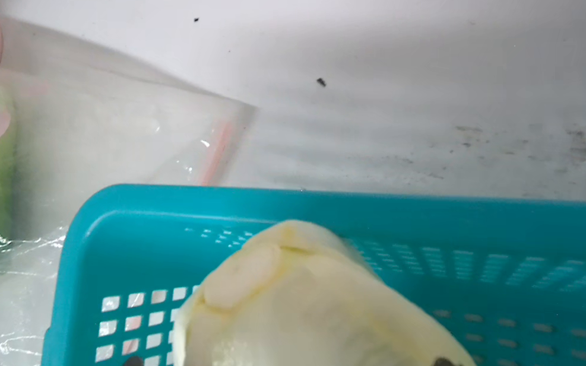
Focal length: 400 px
Question: Could you estimate how far the point at x=401, y=330 is from the camera? Tell me briefly.
Answer: I'd say 9.9 cm.

Question: Tell me the distance between the camera and the point at x=81, y=115. Tell me briefly.
Answer: About 33.2 cm from the camera.

Question: How far back from the lens is the point at x=318, y=62? Tell me briefly.
Answer: About 25.7 cm from the camera.

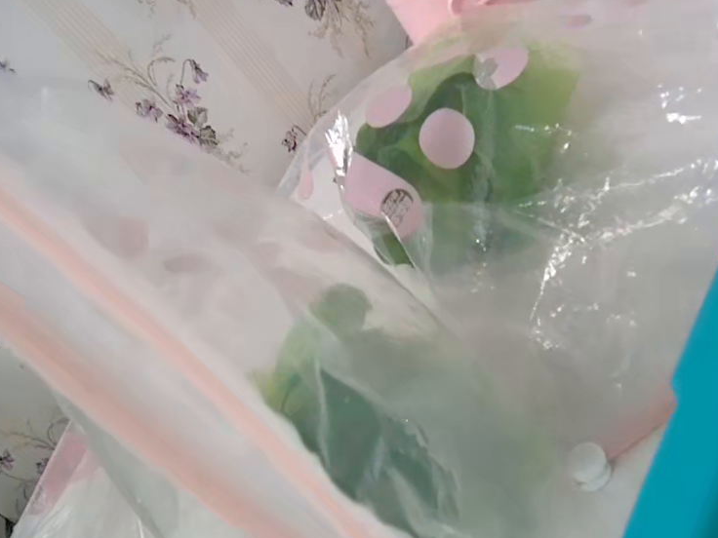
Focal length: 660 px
Question: Could you estimate how far the point at x=475, y=149 is from the camera? Tell me briefly.
Answer: I'd say 31.6 cm.

Question: Tell me the distance between the camera and the point at x=259, y=135. Tell me briefly.
Answer: About 75.7 cm from the camera.

Question: How far back from the lens is the point at x=341, y=37? Tell me briefly.
Answer: About 78.2 cm from the camera.

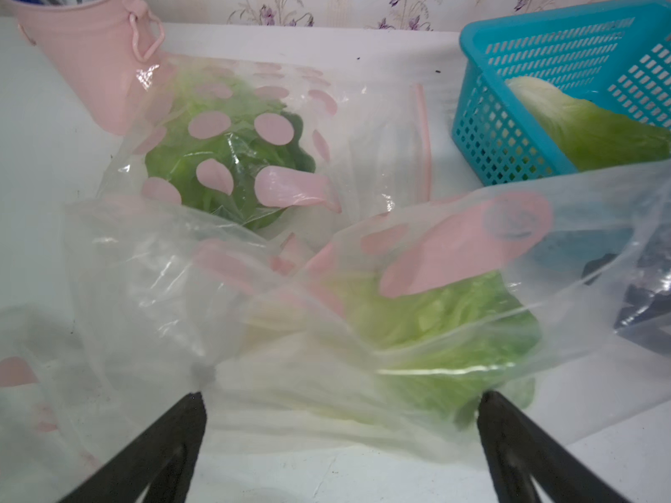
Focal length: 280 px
Question: Could you estimate how far the point at x=365, y=152 is from the camera? Tell me briefly.
Answer: I'd say 33.2 cm.

Question: Tell me the distance between the camera and the point at x=547, y=147. Tell me briefly.
Answer: About 21.8 cm from the camera.

Question: How far back from the lens is the point at x=319, y=49? Tell me briefly.
Answer: About 39.6 cm from the camera.

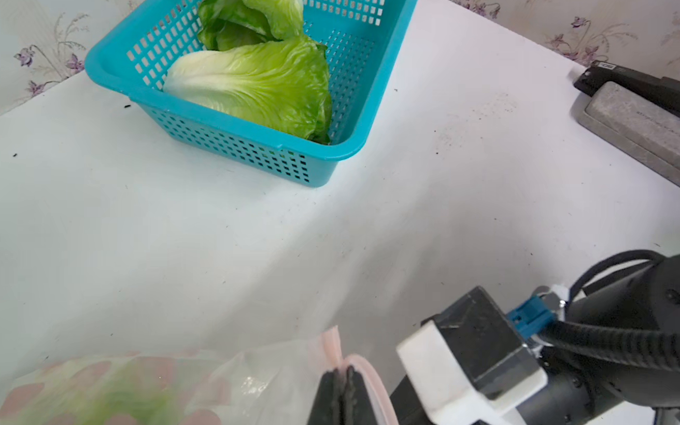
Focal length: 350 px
Question: Could you estimate how far the point at x=359, y=242 is from the camera? Tell me briefly.
Answer: I'd say 36.2 cm.

Question: Tell me the distance between the camera and the point at x=0, y=20. Tell me briefly.
Answer: About 38.1 cm from the camera.

Question: How far back from the lens is the point at x=248, y=139? Tell me briefly.
Answer: About 28.0 cm from the camera.

